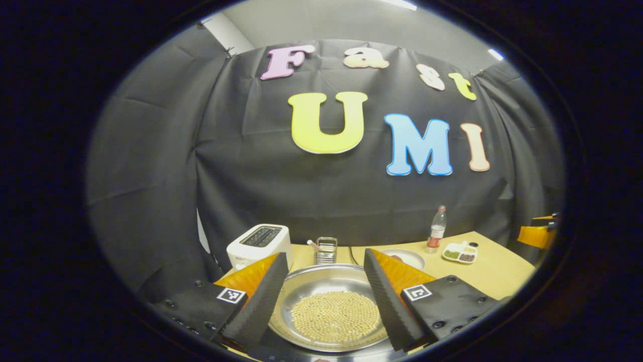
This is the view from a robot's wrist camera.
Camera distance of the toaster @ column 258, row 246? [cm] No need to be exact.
It's roughly 40 cm from the lens.
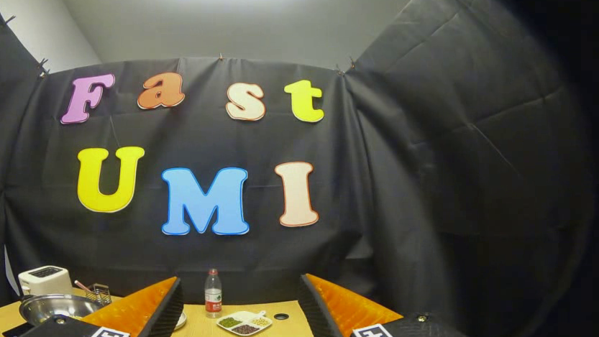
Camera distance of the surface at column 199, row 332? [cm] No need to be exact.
It's roughly 51 cm from the lens.
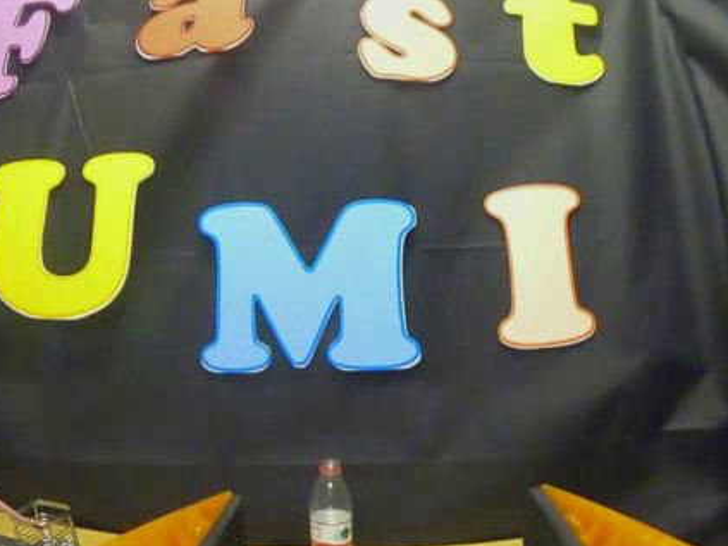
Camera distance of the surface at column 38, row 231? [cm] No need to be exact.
It's roughly 85 cm from the lens.
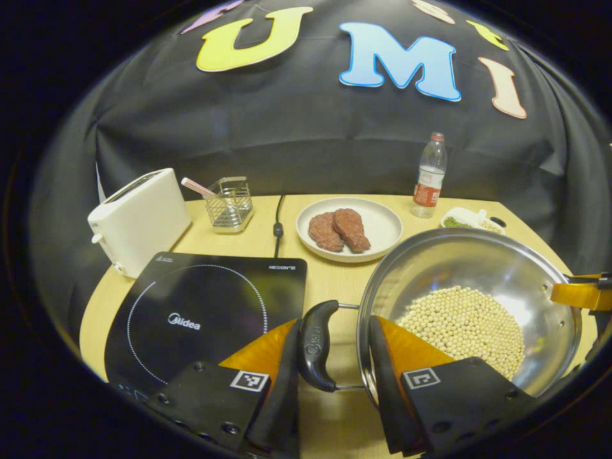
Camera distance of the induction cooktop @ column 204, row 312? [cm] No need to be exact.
It's roughly 20 cm from the lens.
